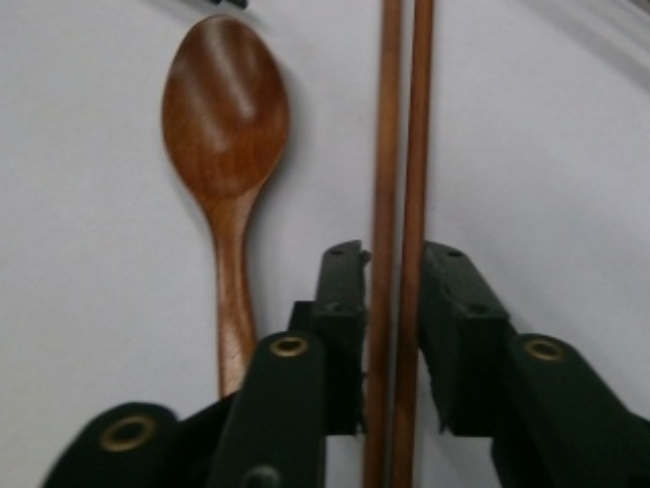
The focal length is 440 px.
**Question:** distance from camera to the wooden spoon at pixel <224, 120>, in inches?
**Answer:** I'd estimate 5.4 inches.

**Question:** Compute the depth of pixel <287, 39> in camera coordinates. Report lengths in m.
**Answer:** The camera is 0.168 metres from pixel <287, 39>.

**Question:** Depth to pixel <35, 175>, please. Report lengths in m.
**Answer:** Somewhere near 0.154 metres.

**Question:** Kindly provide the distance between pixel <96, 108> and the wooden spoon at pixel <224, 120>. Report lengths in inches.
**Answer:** 2.3 inches or so.

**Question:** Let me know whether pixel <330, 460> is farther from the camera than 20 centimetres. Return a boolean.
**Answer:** false

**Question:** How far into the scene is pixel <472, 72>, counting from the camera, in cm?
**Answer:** Approximately 15.6 centimetres.

